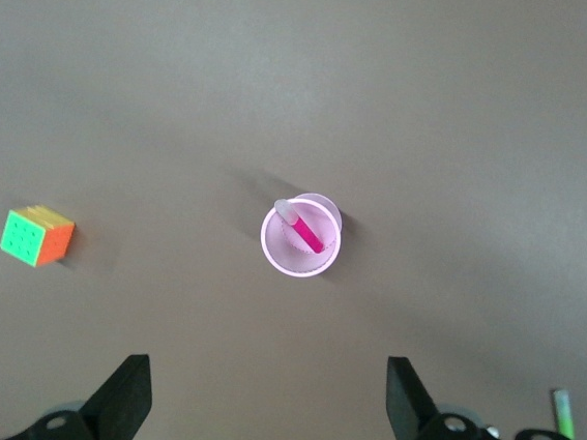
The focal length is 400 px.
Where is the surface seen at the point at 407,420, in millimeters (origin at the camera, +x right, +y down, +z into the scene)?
(35, 62, 121)

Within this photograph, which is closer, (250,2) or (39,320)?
(250,2)

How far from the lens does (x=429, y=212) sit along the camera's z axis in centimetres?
51.3

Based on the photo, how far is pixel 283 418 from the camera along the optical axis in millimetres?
593

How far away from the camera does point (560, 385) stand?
51.9 cm

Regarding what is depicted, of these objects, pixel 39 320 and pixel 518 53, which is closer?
pixel 518 53

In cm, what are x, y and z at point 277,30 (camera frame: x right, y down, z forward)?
(-2.0, -23.9, 50.9)

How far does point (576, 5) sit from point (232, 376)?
0.642m

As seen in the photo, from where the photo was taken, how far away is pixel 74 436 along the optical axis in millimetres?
98

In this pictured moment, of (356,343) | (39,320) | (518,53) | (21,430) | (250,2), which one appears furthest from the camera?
(21,430)

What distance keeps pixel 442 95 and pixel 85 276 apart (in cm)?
56.8

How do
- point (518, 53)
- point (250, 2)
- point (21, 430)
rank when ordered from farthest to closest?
point (21, 430) > point (250, 2) > point (518, 53)

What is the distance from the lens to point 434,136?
0.497m

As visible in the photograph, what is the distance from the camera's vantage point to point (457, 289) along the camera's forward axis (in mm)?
522

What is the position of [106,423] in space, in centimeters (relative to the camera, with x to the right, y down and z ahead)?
(-5.5, 6.0, 11.5)

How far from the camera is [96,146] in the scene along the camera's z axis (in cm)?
57.4

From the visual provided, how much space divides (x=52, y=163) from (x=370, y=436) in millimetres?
616

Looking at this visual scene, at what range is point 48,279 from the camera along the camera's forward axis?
623 millimetres

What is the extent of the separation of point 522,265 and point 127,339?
573 mm

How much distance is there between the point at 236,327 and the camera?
58.2cm

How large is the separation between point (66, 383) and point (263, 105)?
550 mm

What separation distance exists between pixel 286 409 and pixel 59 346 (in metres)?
0.380
